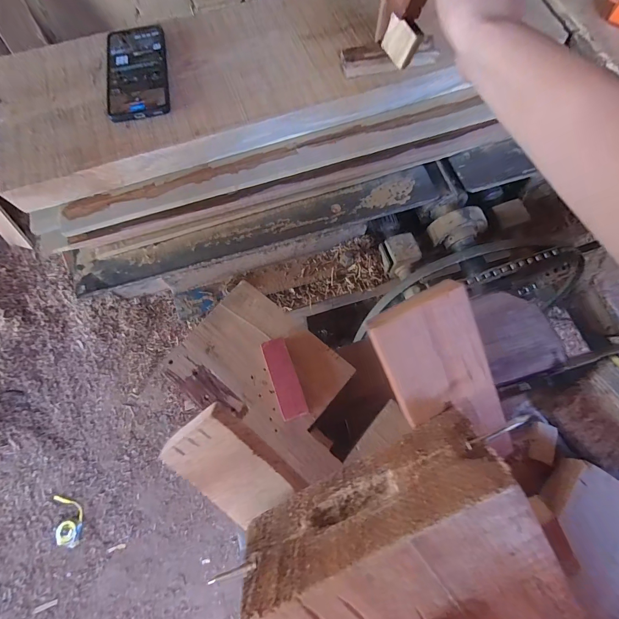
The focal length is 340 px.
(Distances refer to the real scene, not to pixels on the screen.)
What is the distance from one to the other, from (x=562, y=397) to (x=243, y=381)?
11.63 inches

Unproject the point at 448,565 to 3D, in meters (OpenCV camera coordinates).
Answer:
(0.045, 0.083, 0.109)

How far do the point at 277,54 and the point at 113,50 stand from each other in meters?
0.23

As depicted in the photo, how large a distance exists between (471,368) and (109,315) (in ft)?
4.78

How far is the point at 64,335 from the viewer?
1.33 m

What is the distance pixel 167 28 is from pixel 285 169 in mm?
302

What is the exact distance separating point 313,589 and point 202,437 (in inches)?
2.60

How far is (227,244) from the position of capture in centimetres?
50.1

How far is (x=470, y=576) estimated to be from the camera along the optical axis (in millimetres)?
113

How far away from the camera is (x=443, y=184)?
0.53 meters

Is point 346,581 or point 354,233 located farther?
point 354,233

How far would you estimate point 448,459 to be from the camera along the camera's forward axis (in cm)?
11.9

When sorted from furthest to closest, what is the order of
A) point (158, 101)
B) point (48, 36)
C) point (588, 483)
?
point (48, 36), point (158, 101), point (588, 483)

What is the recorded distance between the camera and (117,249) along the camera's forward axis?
1.620 feet

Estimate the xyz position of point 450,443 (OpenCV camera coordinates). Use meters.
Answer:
(0.051, 0.049, 0.123)

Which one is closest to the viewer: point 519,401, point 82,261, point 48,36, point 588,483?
point 588,483

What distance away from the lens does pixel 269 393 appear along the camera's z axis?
30.4cm

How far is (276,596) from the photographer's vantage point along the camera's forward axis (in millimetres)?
112

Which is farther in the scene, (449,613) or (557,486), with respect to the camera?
(557,486)

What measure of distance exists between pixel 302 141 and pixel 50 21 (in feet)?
5.35

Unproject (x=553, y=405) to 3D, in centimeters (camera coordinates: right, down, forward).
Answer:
(22.6, 8.9, 31.3)

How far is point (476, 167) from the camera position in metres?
0.53

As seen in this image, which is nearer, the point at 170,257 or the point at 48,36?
the point at 170,257
